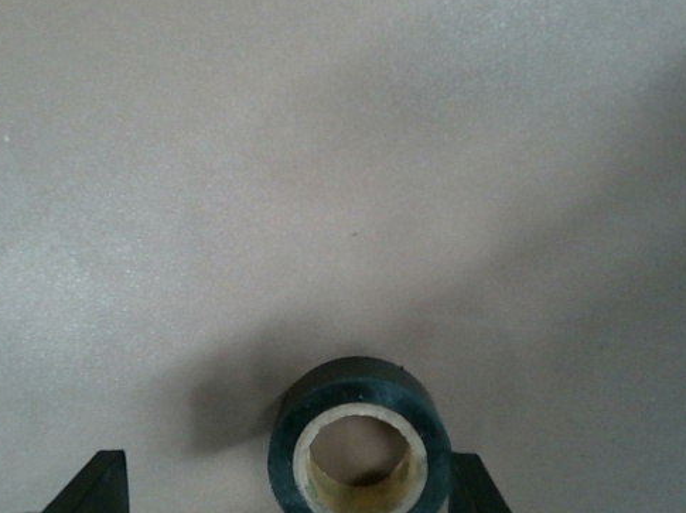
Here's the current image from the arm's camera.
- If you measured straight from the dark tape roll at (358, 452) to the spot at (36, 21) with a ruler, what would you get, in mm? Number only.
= 153
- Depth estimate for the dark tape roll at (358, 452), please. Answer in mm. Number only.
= 164
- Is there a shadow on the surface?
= Yes, there is
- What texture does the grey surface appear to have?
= Fine and slightly grainy
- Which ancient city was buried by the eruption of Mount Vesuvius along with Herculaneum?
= Pompeii
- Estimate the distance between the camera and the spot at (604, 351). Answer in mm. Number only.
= 161
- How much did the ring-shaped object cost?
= Can't tell from the photo
